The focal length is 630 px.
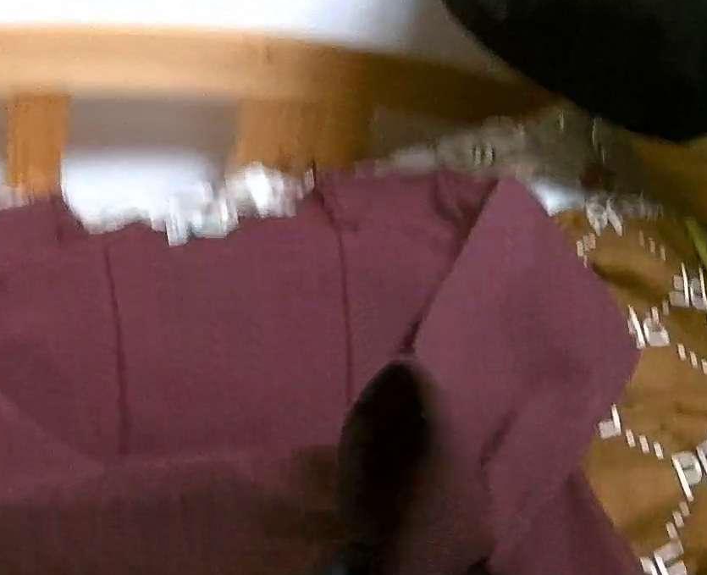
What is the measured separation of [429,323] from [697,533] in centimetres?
18.1

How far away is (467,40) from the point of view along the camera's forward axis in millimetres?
636

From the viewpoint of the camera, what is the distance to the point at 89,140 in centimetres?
48.3

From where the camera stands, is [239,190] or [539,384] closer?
[539,384]

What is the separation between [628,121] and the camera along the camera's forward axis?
402 mm

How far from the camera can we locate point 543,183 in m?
0.460

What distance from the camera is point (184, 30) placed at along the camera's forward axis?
455 mm

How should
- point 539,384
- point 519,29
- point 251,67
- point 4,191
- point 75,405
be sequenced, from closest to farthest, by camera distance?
point 75,405 < point 539,384 < point 519,29 < point 4,191 < point 251,67

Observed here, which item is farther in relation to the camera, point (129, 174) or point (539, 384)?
point (129, 174)

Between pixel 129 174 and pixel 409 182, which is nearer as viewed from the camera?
pixel 409 182

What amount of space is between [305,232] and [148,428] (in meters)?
0.152

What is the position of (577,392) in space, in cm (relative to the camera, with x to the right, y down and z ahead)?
(11.6, 5.2, 30.8)

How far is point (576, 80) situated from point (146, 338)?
0.300 metres

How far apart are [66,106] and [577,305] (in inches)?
15.60

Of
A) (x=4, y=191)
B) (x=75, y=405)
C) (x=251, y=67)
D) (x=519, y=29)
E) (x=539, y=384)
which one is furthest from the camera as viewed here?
(x=251, y=67)

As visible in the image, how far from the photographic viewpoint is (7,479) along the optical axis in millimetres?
231

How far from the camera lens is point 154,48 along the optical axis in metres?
0.452

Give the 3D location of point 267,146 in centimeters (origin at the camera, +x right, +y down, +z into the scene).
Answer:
(-7.5, -12.4, 53.6)

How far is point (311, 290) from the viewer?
0.347 meters

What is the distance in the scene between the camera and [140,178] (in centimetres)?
53.0

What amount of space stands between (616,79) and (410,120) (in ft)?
0.807

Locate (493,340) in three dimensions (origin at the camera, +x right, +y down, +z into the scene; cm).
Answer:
(7.4, 2.7, 32.5)

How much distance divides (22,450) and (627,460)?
0.308 metres
